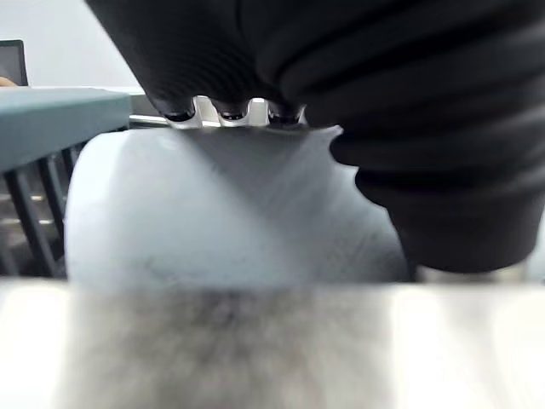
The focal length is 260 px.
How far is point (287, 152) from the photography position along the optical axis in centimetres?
10.6

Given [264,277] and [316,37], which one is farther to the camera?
[264,277]

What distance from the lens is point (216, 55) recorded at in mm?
70

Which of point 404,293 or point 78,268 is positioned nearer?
point 404,293

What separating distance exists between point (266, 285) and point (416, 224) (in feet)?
0.192

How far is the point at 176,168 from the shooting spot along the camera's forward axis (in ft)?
0.342

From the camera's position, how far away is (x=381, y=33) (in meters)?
0.063

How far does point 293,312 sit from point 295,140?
0.221 ft

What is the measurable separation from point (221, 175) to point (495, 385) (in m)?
0.110

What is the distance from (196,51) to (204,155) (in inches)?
1.68

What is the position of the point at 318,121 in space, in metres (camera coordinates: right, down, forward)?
(0.012, -0.028, 0.080)

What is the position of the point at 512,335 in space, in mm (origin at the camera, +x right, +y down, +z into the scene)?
(61, 33, 67)

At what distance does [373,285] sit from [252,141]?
7.3cm

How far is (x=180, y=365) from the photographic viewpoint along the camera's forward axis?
72 mm

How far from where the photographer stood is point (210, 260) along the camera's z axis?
11.3 centimetres

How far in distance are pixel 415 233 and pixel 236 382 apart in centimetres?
6.5

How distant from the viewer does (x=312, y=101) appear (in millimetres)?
75

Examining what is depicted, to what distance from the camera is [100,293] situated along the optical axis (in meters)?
0.080

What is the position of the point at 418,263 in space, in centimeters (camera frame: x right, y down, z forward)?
(4.3, 1.7, 8.0)

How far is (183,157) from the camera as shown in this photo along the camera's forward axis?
0.105 m

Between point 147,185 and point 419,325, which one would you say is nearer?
point 419,325
